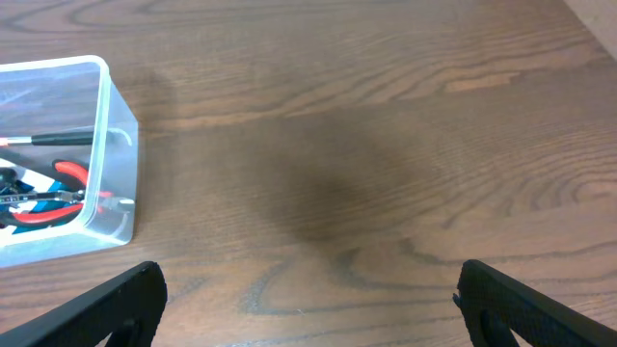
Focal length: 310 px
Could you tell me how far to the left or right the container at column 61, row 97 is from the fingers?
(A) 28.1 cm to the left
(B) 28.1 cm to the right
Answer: A
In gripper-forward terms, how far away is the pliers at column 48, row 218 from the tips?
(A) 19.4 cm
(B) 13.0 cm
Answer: A
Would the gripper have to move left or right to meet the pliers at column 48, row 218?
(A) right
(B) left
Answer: B
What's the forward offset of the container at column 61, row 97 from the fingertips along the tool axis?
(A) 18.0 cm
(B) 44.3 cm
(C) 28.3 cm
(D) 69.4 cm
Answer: C
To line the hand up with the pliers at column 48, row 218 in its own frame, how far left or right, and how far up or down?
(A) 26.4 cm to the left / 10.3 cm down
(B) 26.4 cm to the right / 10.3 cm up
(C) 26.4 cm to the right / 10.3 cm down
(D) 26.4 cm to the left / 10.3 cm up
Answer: A
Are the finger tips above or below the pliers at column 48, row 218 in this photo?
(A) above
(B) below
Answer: B
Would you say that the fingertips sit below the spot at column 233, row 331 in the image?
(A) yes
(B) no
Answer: B
